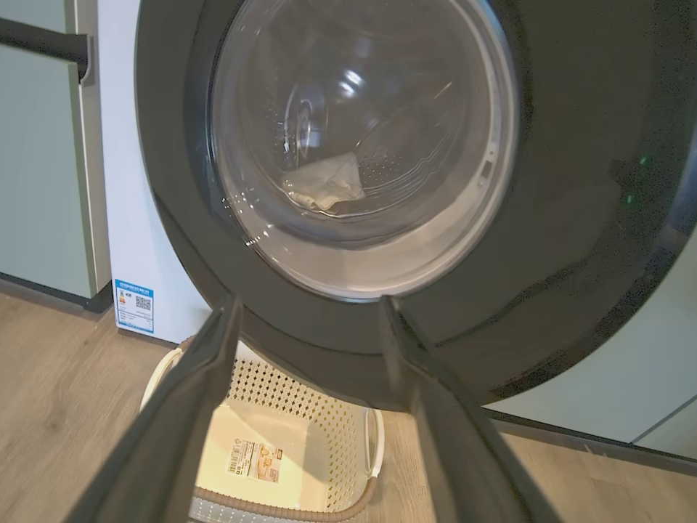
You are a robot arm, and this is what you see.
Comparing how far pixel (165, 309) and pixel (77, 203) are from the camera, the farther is pixel (165, 309).
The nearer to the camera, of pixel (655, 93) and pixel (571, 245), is pixel (655, 93).
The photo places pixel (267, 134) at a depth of 43 cm.
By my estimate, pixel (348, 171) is 45 cm from the camera.
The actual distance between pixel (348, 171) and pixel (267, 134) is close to 11 cm.
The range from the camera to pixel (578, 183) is 23 cm.
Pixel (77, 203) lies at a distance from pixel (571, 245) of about 58 cm.
